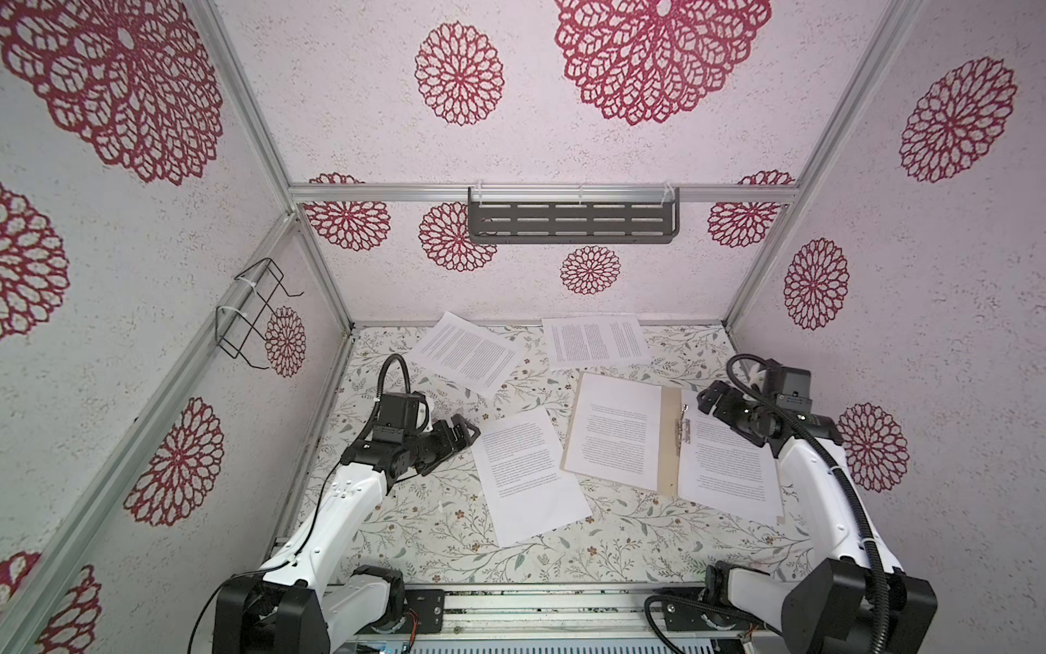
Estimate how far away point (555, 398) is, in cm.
106.5
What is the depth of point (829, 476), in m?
0.49
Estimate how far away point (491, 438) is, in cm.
98.9
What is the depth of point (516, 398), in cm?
106.7
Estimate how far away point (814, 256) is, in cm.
93.8
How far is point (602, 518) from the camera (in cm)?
86.9
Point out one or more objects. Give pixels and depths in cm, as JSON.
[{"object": "white printed sheet", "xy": [571, 341], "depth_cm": 119.1}]
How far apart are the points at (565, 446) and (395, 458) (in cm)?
48.3
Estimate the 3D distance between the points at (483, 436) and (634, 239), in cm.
59.1
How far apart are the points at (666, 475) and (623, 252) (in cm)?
58.9
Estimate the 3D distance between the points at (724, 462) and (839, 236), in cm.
54.9
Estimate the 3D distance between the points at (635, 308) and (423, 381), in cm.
67.3
